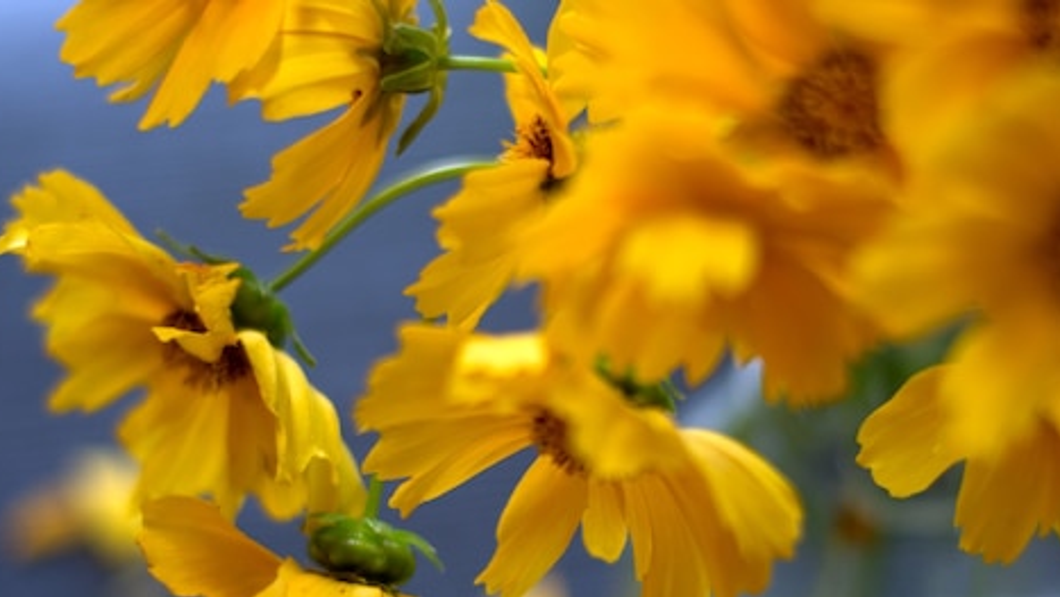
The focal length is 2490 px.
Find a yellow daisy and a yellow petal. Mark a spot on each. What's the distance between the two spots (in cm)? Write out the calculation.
Yellow daisy: at (579, 471), depth ≈ 30.7 cm
Yellow petal: at (691, 257), depth ≈ 26.0 cm
Offset across the image ≈ 2.5 cm
Depth offset = 30.7 − 26.0 = 4.7 cm
Total distance = √(offset across the image² + depth offset²) = √(2.5² + 4.7²) = 5.3 cm
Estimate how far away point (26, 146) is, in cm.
65.8
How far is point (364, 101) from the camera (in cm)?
31.9
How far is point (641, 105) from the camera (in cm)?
27.2
